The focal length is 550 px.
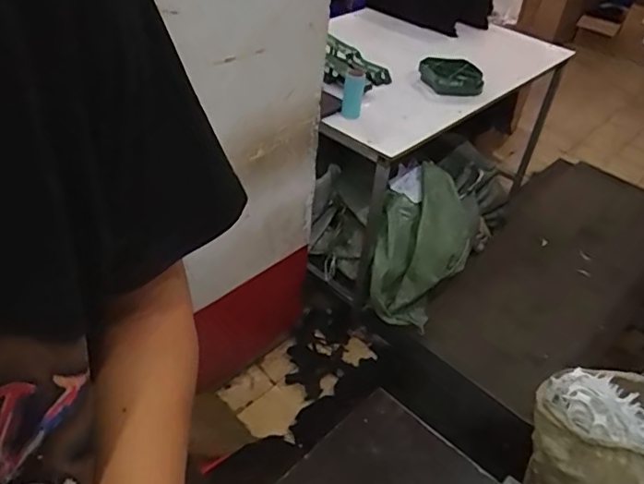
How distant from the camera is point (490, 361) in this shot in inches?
75.56

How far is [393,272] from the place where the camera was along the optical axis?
1886 mm

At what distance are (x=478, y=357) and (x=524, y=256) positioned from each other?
2.104ft

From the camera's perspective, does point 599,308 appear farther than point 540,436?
Yes

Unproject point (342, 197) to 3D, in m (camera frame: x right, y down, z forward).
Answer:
(0.076, -0.164, 2.036)

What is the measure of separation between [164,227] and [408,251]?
63.09 inches

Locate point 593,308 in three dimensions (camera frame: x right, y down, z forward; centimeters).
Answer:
(105.8, 26.1, 216.1)

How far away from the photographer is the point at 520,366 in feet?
6.266

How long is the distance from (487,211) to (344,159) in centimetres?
64.2

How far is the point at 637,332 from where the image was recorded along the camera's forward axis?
2.163m

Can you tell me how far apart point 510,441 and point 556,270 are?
903 millimetres

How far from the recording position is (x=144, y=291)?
38.5 cm

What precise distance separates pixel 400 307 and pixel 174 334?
5.082ft

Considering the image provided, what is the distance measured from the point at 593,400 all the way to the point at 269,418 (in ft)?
3.524

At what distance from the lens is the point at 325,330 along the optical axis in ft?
6.697

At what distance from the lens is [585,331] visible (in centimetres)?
205.3

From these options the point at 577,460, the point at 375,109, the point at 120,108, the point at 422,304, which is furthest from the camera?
the point at 422,304

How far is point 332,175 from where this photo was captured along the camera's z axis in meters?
2.130

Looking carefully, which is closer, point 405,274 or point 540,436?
point 540,436

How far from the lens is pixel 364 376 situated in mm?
1885

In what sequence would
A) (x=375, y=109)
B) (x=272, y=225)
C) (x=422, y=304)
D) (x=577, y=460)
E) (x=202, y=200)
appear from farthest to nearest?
(x=422, y=304), (x=375, y=109), (x=272, y=225), (x=577, y=460), (x=202, y=200)

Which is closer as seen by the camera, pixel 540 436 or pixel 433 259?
pixel 540 436

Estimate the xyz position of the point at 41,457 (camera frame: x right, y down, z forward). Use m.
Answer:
(-0.169, 0.129, 0.333)
